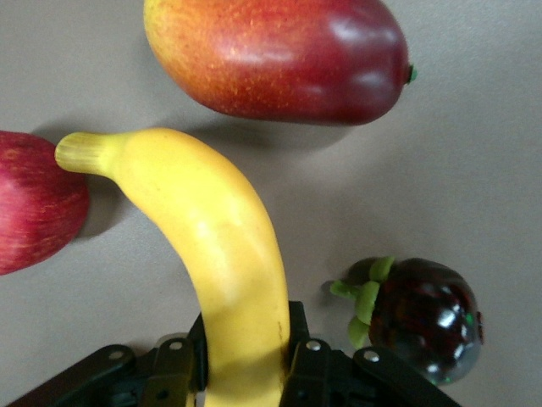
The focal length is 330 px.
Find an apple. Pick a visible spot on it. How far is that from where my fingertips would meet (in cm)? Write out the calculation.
Where the fingertips would meet: at (253, 331), depth ≈ 16.4 cm
Apple: at (35, 203), depth ≈ 14.2 cm
Ahead = object depth − fingertip depth = 14.2 − 16.4 = -2.2 cm
Right of the fingertips ≈ -9.4 cm
Down from the fingertips ≈ -6.4 cm
Total distance = √(ahead² + right² + down²) = √((-2.2)² + (-9.4)² + (-6.4)²) = 11.6 cm
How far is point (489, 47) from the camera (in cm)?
17.7
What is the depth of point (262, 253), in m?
0.118
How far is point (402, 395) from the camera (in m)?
0.091
